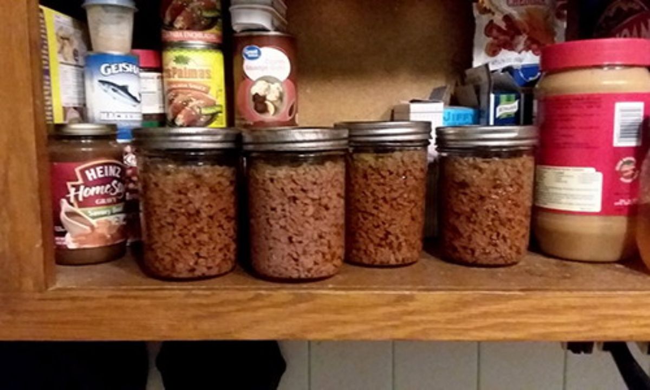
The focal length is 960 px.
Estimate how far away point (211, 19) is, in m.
1.00
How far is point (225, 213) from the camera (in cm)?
86.1
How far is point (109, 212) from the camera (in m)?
0.91
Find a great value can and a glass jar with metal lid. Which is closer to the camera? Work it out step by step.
Great value can: pixel (265, 79), depth ≈ 98.6 cm
Glass jar with metal lid: pixel (188, 200), depth ≈ 84.3 cm
Compare the depths: 84.3 < 98.6
Closer: glass jar with metal lid
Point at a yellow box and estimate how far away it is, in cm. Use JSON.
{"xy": [62, 65], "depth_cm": 96.1}
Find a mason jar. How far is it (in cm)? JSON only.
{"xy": [296, 201], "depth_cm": 83.8}
